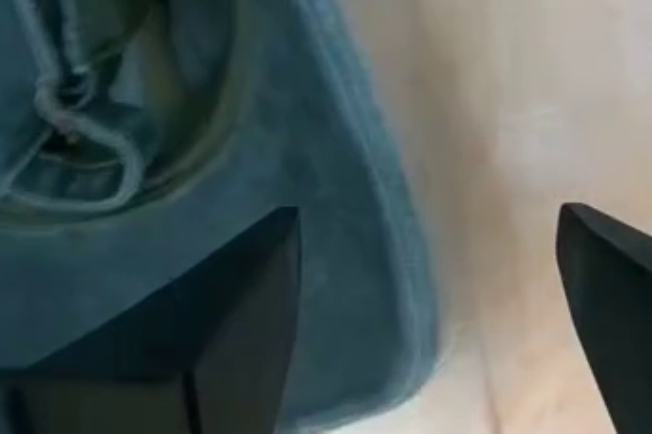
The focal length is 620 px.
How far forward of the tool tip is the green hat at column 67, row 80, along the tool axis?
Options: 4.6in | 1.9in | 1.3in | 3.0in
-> 3.0in
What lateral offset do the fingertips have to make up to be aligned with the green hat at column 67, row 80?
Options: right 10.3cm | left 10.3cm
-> left 10.3cm
